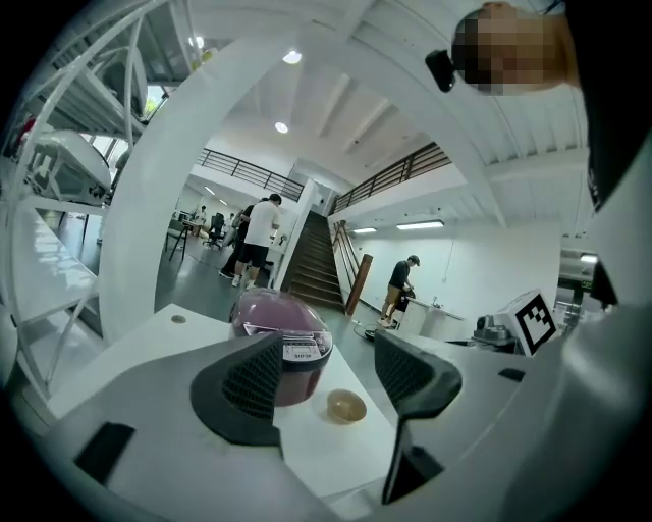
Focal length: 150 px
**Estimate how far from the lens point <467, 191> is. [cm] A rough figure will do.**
156

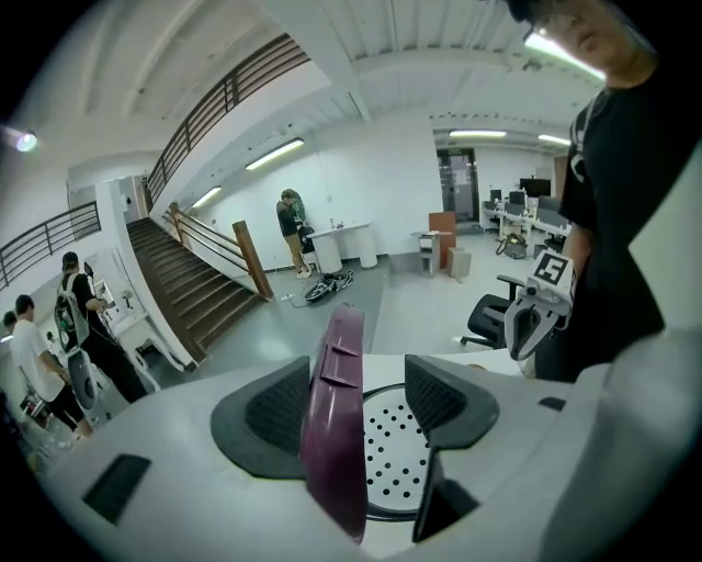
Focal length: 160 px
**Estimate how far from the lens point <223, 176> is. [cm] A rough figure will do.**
274

